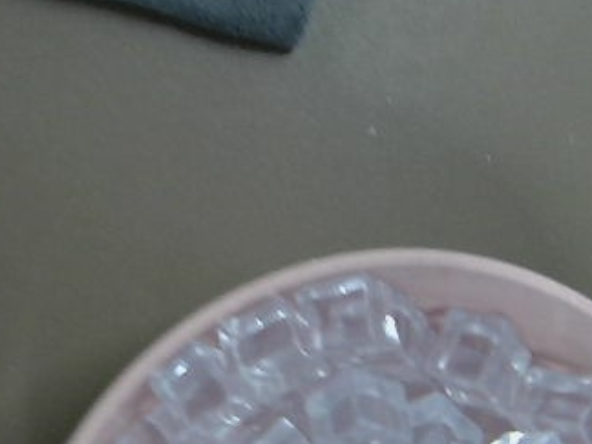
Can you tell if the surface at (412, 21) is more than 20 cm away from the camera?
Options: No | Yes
Yes
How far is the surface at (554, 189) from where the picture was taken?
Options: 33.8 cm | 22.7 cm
33.8 cm
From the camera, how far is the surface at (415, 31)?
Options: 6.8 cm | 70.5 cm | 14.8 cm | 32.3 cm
32.3 cm
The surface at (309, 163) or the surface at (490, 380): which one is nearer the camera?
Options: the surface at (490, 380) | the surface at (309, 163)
the surface at (490, 380)
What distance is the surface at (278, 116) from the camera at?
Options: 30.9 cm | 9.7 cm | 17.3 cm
30.9 cm
